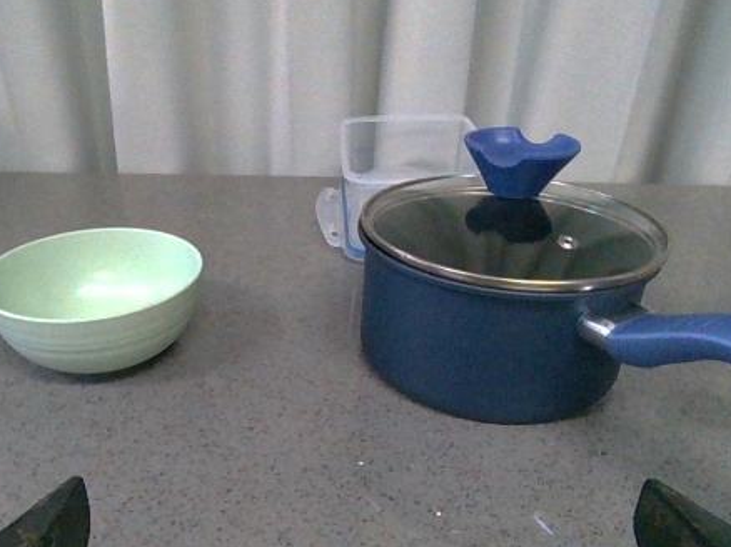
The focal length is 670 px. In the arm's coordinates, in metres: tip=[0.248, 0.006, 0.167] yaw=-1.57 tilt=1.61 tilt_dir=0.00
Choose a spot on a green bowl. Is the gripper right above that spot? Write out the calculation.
Green bowl: pixel (84, 301)
Where the gripper would land: below the picture
Gap right in the picture ≈ -0.159 m
Gap up in the picture ≈ 0.346 m
Picture right, in the arm's axes = (cos(yaw), sin(yaw)) = (cos(-1.57), sin(-1.57)) = (0.001, -1.000)
Picture up, in the arm's axes = (-sin(yaw), cos(yaw)) = (1.000, 0.001)
Move = gap right · picture right + gap up · picture up = -0.159 · (0.001, -1.000) + 0.346 · (1.000, 0.001) = (0.346, 0.159) m
Goal = tip + move = (0.248, 0.006) + (0.346, 0.159) = (0.594, 0.165) m
Distance to move = √(0.346² + 0.159²) = 0.381 m
Lined up (within 0.02 m)? 0.381 ≥ 0.02, so no
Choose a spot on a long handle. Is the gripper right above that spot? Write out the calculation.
Long handle: pixel (640, 337)
Where the gripper would land: below the picture
Gap right in the picture ≈ 0.144 m
Gap up in the picture ≈ 0.187 m
Picture right, in the arm's axes = (cos(yaw), sin(yaw)) = (cos(-1.57), sin(-1.57)) = (0.001, -1.000)
Picture up, in the arm's axes = (-sin(yaw), cos(yaw)) = (1.000, 0.001)
Move = gap right · picture right + gap up · picture up = 0.144 · (0.001, -1.000) + 0.187 · (1.000, 0.001) = (0.187, -0.144) m
Goal = tip + move = (0.248, 0.006) + (0.187, -0.144) = (0.435, -0.138) m
Distance to move = √(0.187² + (-0.144)²) = 0.236 m
Lined up (within 0.02 m)? 0.236 ≥ 0.02, so no
